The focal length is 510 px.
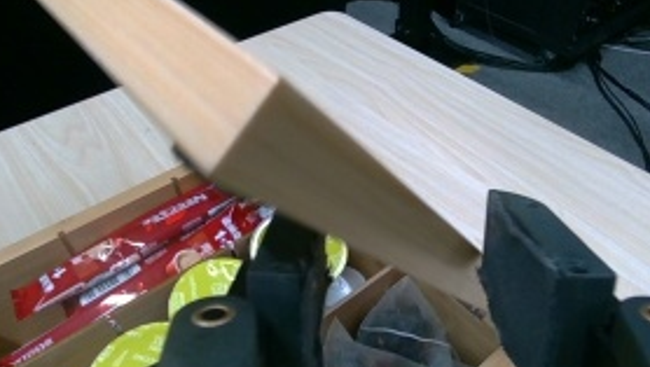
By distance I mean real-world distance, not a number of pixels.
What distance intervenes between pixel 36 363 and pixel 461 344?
0.678 feet

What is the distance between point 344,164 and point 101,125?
0.487 m

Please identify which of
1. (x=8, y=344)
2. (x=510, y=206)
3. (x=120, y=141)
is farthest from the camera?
(x=120, y=141)

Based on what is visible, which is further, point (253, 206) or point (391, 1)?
point (391, 1)

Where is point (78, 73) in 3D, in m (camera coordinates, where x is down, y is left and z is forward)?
(-0.176, 0.393, 0.846)

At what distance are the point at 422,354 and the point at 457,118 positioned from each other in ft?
0.972

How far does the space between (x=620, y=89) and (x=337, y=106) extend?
148.8 centimetres

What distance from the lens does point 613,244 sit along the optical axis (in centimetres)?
36.6

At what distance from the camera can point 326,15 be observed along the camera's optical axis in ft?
2.152

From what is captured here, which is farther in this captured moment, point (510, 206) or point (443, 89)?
point (443, 89)

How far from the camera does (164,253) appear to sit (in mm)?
283

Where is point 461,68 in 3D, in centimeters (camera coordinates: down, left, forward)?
(-39.5, -47.4, 173.1)

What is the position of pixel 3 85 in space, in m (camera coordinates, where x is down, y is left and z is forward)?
(-0.144, 0.471, 0.784)

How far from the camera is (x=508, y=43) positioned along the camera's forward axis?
5.803 ft

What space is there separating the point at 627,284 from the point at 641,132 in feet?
4.452

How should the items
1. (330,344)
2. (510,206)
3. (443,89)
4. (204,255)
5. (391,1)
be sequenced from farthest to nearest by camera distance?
(391,1)
(443,89)
(204,255)
(330,344)
(510,206)

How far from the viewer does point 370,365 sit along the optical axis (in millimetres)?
231

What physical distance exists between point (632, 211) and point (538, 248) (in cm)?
38.0

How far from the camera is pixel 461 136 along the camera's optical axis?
467 millimetres

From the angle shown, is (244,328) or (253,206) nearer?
(244,328)

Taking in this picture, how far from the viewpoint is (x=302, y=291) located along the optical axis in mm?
73

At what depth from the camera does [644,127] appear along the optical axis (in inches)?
58.04

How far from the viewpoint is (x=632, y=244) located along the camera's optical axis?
1.197 feet
